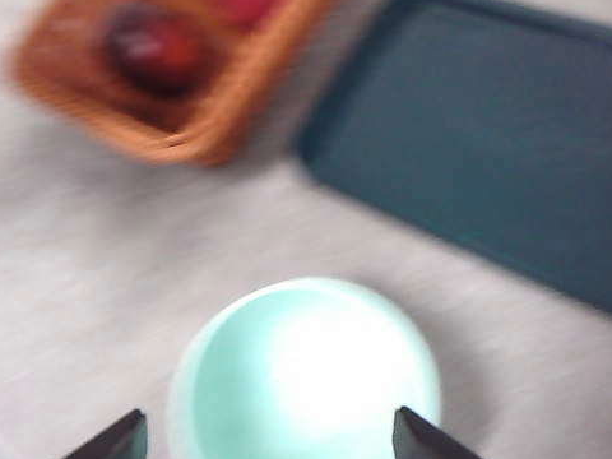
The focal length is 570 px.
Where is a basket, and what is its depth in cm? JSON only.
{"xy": [189, 133], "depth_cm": 32.7}
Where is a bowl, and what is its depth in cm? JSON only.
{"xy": [304, 413], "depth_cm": 31.1}
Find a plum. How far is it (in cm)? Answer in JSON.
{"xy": [157, 50], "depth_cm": 37.9}
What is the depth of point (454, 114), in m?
0.345
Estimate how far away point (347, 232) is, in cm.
34.3
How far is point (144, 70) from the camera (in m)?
0.385
